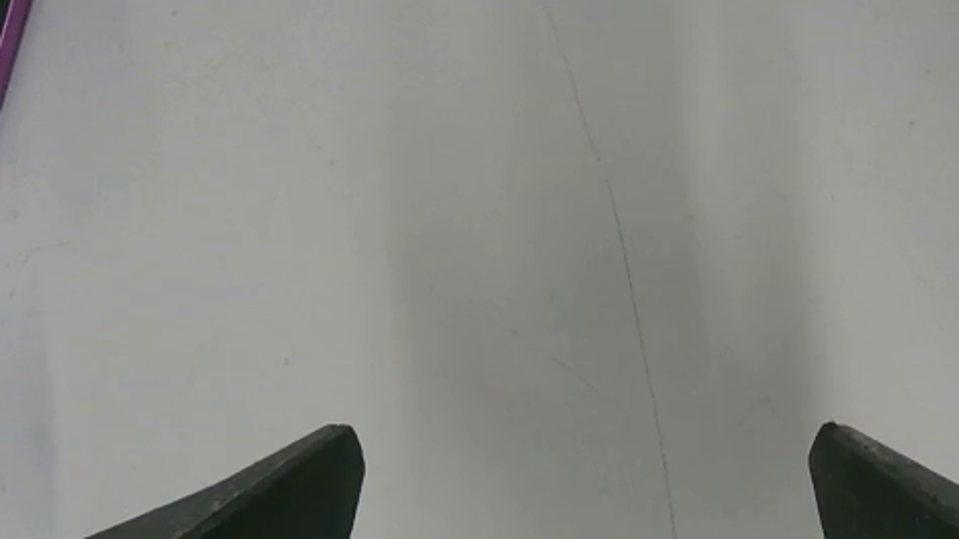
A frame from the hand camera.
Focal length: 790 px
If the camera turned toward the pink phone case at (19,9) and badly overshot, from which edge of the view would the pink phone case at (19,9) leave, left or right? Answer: Right.
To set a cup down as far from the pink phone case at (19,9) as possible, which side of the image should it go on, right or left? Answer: Right.
